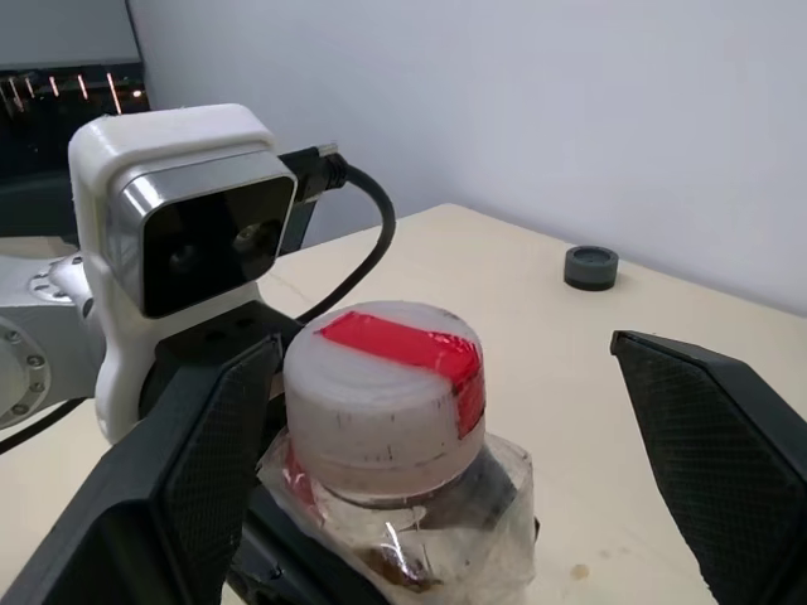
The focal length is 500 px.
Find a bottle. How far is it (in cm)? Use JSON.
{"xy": [387, 469], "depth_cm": 8.5}
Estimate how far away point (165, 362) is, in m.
0.13
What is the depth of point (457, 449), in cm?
8.8
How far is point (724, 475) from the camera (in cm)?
7.0
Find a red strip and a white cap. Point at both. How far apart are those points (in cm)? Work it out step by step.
Red strip: pixel (444, 353), depth ≈ 9.0 cm
White cap: pixel (385, 427), depth ≈ 8.2 cm
Gap in the image plane ≈ 1.6 cm
Depth gap = 9.0 - 8.2 = 0.8 cm
Straight-line distance = √(gap in the image plane² + depth gap²) = √(1.6² + 0.8²) = 1.8 cm
